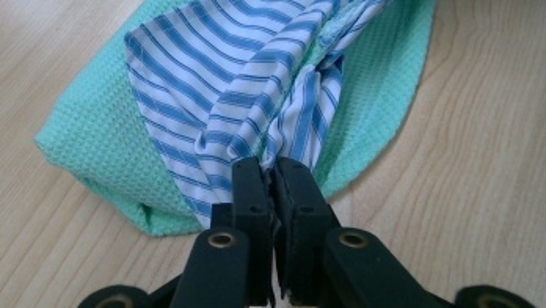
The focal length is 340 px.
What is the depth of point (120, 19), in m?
0.196
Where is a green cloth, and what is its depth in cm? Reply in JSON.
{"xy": [93, 140], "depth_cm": 12.8}
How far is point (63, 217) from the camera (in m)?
0.149
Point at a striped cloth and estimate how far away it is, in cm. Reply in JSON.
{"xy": [236, 58], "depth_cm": 13.8}
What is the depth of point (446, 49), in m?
0.138
